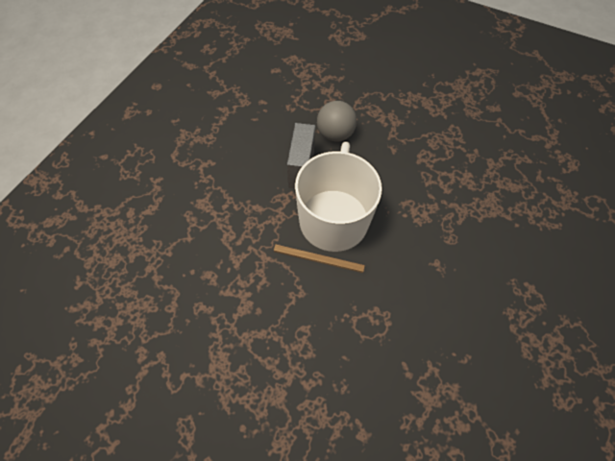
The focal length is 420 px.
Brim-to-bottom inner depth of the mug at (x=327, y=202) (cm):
7.7
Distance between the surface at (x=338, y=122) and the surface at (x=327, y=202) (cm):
11.1
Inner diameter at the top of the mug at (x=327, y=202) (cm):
9.5
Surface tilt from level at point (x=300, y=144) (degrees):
0
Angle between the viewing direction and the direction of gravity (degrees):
28
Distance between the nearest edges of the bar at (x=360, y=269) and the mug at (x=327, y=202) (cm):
1.0
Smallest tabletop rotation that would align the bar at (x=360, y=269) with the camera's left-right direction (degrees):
14
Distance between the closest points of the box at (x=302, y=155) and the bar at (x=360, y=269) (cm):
9.0
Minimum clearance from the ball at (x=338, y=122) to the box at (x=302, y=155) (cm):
1.6
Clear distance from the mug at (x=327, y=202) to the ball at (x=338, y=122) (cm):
3.5
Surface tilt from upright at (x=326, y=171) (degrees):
3
